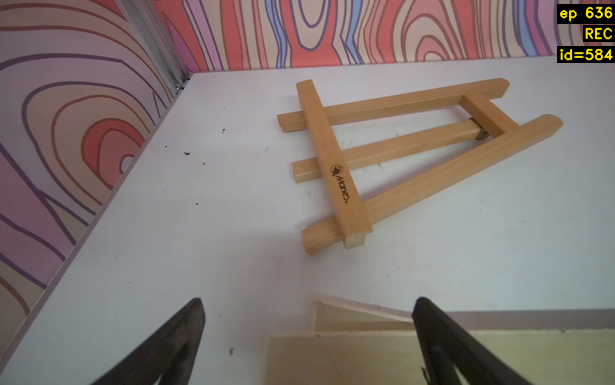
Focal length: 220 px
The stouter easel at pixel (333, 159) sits 5 in from the gripper's fingertips.
